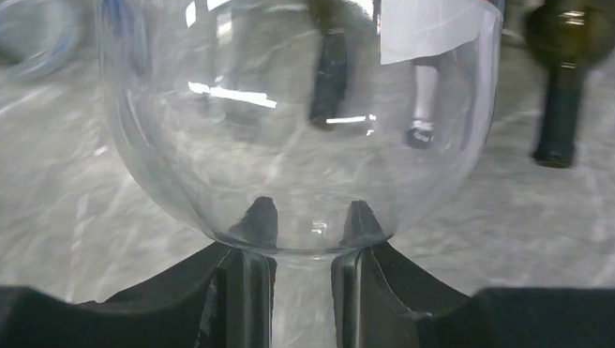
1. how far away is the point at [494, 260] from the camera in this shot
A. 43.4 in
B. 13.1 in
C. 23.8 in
B
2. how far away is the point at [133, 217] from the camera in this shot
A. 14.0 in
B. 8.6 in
A
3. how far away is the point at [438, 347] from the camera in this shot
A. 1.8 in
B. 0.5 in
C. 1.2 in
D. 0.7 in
A
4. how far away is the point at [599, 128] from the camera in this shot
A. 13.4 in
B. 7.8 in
A
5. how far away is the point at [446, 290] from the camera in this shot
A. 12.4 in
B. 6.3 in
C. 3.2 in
C
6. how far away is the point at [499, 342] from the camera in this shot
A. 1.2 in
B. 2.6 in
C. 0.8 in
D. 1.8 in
A
